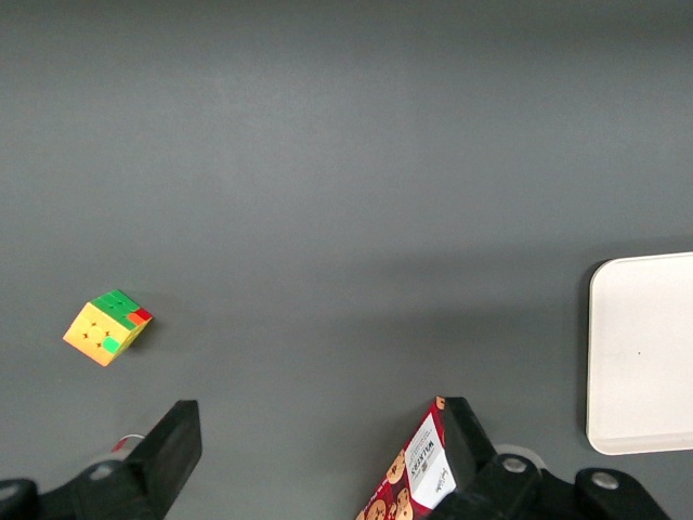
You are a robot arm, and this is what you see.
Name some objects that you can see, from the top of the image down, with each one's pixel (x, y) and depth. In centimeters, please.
1. colorful puzzle cube: [106, 325]; 45.9 cm
2. white plastic tray: [640, 366]; 54.1 cm

